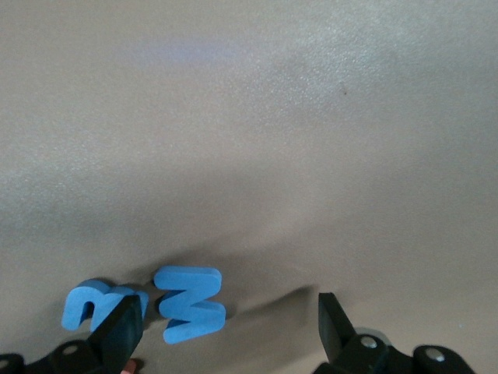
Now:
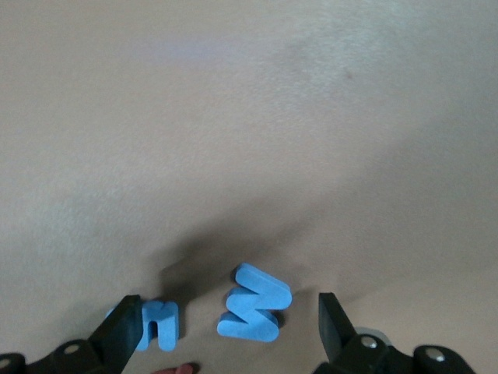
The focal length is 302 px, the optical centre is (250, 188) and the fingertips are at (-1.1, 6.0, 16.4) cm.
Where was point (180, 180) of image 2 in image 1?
[153, 168]
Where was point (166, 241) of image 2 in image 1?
[129, 229]
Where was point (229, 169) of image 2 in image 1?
[207, 165]
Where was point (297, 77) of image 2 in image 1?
[293, 83]
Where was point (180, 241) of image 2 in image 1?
[143, 230]
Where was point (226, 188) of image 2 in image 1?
[201, 184]
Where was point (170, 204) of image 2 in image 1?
[139, 191]
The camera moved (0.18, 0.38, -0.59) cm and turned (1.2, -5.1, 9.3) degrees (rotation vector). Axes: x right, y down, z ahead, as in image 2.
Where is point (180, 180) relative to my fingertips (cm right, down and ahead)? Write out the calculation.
In image 1: (153, 168)
Lens distortion: small
With the camera's turn undone = (153, 168) rotated by (-1.2, 5.1, -9.3) degrees = (180, 188)
Disparity in y = 188 - 180 = 8 px, too small to triangulate
Depth by eye ≈ 15.3 cm
Right of the camera = (x - centre x) * depth / focal length = (180 - 250) * 15.3 / 302 = -3.5 cm
Down from the camera = (y - centre y) * depth / focal length = (180 - 188) * 15.3 / 302 = -0.4 cm
From the fingertips = (right, down, depth) - fingertips = (-3.5, -0.4, 15.3) - (-1.1, 6.0, 16.4) = (-2.4, -6.4, -1.1) cm
If I closed now, would that point be between the fingertips? no
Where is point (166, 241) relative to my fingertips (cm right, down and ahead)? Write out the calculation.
In image 1: (129, 229)
Lens distortion: small
With the camera's turn undone = (129, 229) rotated by (-1.2, 5.1, -9.3) degrees = (167, 251)
Disparity in y = 251 - 241 = 10 px
Pixels from centre = 251 - 188 = 63 px
Depth = (focal length * move down - pixels from centre * move ahead) / disparity = (302 * 0.38 - 63 * (-0.59)) / 10 = (114.76 - (-37.17)) / 10 = 151.93 / 10 = 15.2 cm
Right of the camera = (x - centre x) * depth / focal length = (166 - 250) * 15.2 / 302 = -4.2 cm
Down from the camera = (y - centre y) * depth / focal length = (241 - 188) * 15.2 / 302 = 2.7 cm
From the fingertips = (right, down, depth) - fingertips = (-4.2, 2.7, 15.2) - (-1.1, 6.0, 16.4) = (-3.1, -3.3, -1.2) cm
If I closed now, would that point be between the fingertips? no
